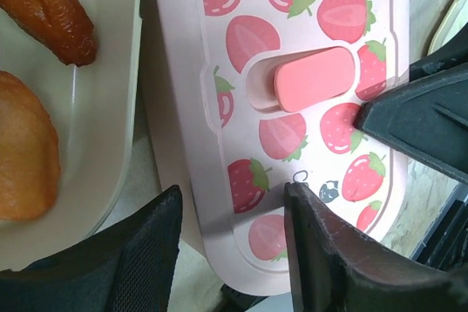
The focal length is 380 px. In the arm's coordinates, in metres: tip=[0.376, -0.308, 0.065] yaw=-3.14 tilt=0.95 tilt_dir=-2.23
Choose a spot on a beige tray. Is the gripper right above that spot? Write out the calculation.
Beige tray: at (101, 89)
Spot straight below the gripper: (238, 188)
Error right in the picture ≈ -0.042 m
Error up in the picture ≈ 0.039 m
Picture right, in the arm's axes = (cos(yaw), sin(yaw)) = (cos(-3.14), sin(-3.14)) = (-1.000, -0.002)
Picture up, in the arm's axes = (-sin(yaw), cos(yaw)) = (0.002, -1.000)
Move = error right × picture right + error up × picture up = -0.042 × (-1.000, -0.002) + 0.039 × (0.002, -1.000) = (0.042, -0.039) m
Target = tip + move = (0.376, -0.308) + (0.042, -0.039) = (0.418, -0.347) m
Distance to move = √(0.042² + (-0.039)²) = 0.057 m
Lined up (within 0.02 m)? 0.057 ≥ 0.02, so no
